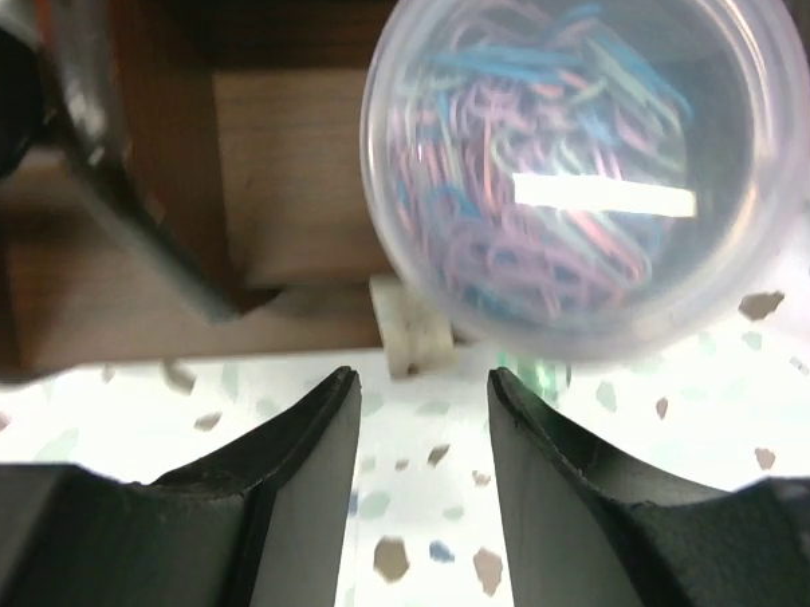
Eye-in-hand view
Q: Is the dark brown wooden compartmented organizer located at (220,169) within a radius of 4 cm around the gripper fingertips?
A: no
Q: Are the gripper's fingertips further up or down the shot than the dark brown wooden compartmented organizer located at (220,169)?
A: down
